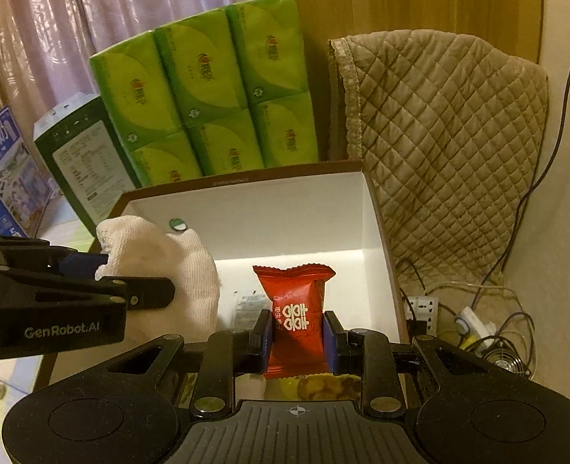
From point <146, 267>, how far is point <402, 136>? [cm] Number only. 41
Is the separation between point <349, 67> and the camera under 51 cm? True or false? True.
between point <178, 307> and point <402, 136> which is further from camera point <402, 136>
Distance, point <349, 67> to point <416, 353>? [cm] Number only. 39
